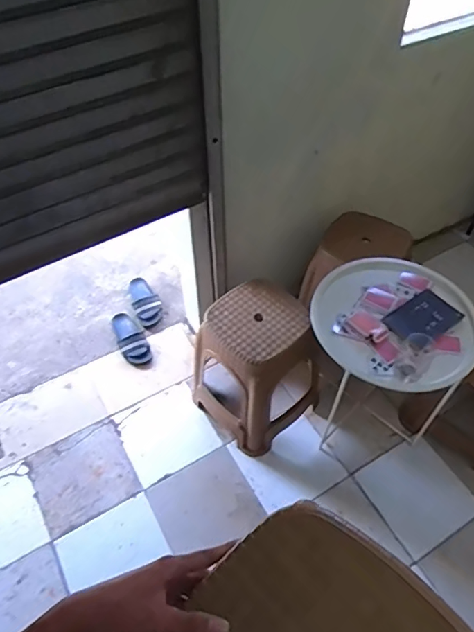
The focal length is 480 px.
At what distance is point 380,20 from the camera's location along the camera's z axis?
1264mm

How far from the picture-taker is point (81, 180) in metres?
1.101

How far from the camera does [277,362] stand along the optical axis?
1.316 metres

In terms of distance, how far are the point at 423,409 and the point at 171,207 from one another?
103.6cm

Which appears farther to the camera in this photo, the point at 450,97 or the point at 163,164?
the point at 450,97

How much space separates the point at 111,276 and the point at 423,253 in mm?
1440

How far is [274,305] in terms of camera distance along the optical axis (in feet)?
4.653

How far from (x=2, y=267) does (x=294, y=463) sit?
105.5 centimetres

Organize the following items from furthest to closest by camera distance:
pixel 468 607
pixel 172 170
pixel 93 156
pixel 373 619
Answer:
pixel 468 607, pixel 172 170, pixel 93 156, pixel 373 619

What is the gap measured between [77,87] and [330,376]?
1.183 metres

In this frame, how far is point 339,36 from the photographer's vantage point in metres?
1.235

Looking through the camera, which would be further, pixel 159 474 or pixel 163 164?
pixel 159 474

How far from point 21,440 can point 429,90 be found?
1780 mm

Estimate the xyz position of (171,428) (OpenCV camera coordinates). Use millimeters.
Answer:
(-226, 389, 1646)

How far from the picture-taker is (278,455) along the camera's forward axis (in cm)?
158.4

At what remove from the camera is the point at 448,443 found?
5.070ft

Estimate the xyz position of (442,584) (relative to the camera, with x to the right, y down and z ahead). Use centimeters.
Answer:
(59.0, 77.1, 136.9)

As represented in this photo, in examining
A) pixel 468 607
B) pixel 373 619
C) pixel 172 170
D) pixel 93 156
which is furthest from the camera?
pixel 468 607

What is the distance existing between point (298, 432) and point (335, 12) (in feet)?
4.001

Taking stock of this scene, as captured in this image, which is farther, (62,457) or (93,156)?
(62,457)

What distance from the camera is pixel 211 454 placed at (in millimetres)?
1583

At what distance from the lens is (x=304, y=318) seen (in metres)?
1.379

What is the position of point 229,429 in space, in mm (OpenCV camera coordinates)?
(-25, 389, 1628)
